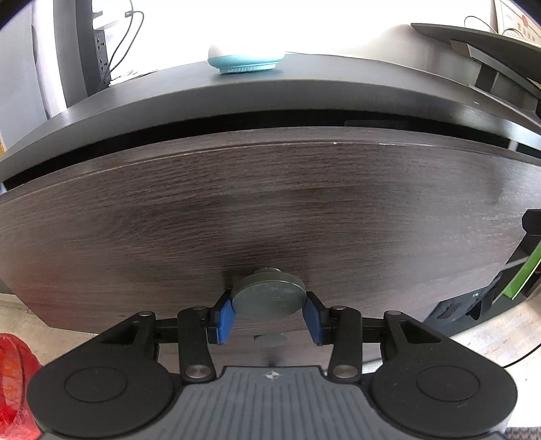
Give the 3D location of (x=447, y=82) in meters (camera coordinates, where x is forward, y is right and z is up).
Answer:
(0.278, 0.287, 0.256)

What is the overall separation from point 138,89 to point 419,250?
24.7 centimetres

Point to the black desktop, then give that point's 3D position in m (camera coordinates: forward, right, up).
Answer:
(304, 88), at (0.122, 0.017, 0.084)

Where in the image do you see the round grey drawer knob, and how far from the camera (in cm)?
[269, 298], 12.8 cm

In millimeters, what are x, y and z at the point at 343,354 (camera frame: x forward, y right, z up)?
(69, 21, -36)

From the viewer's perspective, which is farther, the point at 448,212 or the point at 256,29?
the point at 256,29

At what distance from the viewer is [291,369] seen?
0.202ft

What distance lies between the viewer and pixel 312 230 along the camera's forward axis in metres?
0.12

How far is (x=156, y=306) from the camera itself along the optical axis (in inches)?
5.78

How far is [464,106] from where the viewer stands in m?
0.13

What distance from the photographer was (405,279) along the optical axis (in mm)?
155

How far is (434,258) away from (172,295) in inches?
6.79

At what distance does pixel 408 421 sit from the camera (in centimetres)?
3.8

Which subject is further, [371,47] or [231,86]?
[371,47]

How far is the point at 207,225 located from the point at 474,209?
0.16m

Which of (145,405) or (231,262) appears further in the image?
(231,262)

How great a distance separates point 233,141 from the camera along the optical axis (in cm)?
9.6

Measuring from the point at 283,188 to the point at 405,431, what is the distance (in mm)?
97

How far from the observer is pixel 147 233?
0.11 meters
